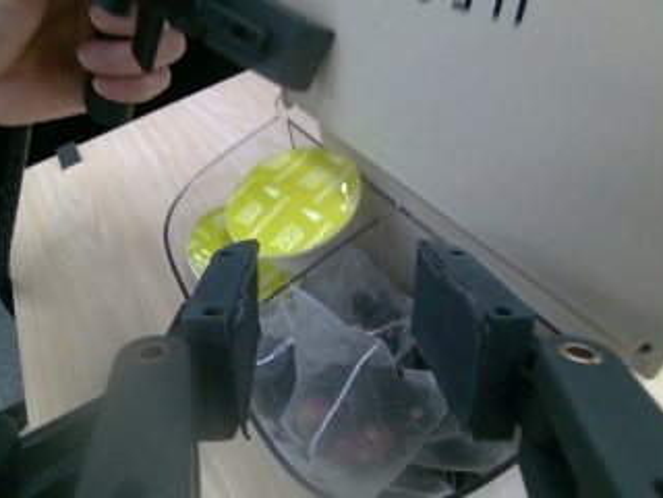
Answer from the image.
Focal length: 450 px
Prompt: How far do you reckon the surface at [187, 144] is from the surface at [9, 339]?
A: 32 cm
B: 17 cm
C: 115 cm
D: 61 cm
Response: C

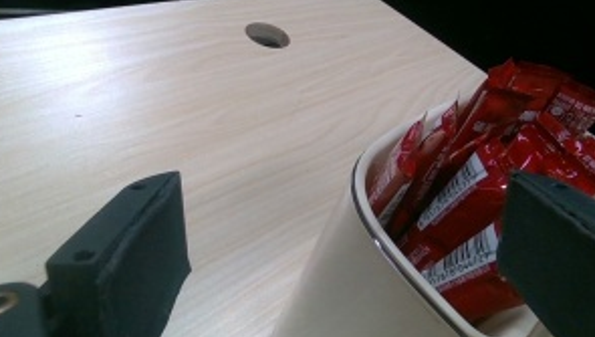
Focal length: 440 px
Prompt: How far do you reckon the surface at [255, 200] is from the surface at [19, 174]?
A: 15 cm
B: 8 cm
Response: A

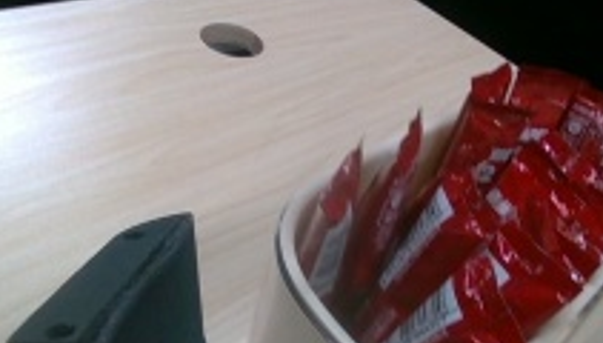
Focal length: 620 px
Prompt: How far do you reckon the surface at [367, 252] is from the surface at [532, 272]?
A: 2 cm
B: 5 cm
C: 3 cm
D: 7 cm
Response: B

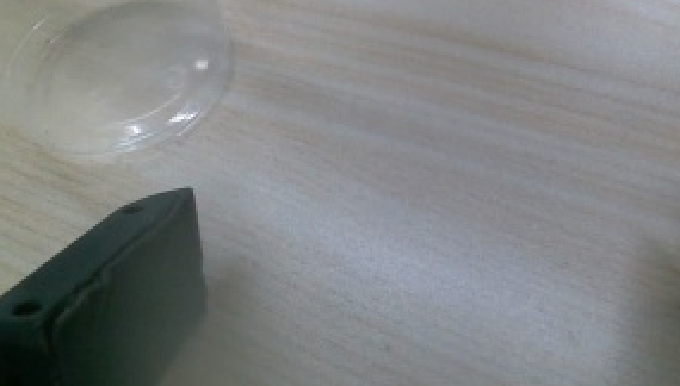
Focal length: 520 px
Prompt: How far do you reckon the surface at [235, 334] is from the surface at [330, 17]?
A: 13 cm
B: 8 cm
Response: B

